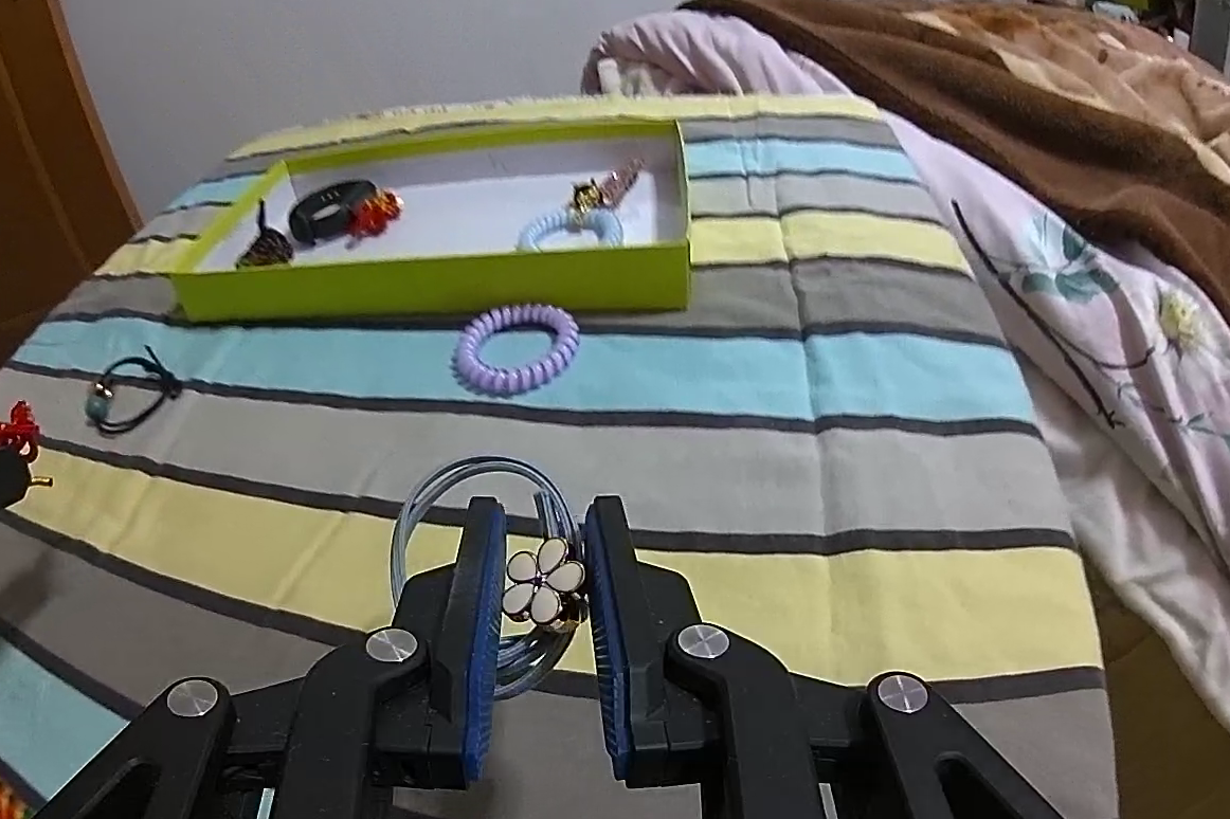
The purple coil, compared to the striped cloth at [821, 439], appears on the left side in the image.
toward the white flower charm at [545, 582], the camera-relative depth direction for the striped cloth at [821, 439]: closer
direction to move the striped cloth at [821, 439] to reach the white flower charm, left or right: left
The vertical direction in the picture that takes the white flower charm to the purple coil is up.
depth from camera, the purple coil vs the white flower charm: farther
